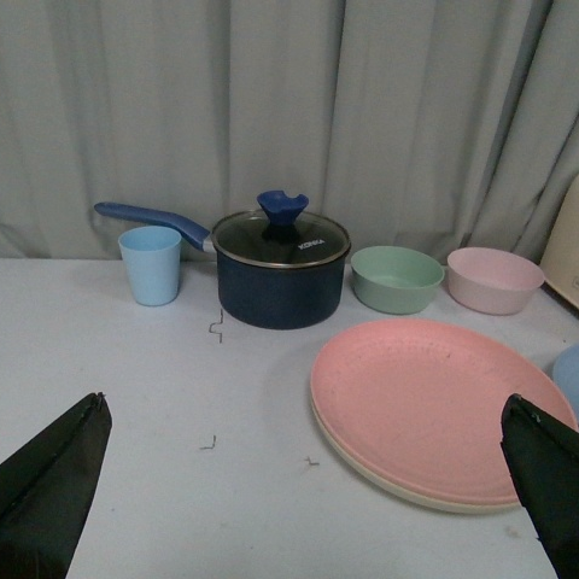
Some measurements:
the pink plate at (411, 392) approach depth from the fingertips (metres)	0.282
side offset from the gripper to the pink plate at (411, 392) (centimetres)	14.8 to the right
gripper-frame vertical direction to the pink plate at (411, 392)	down
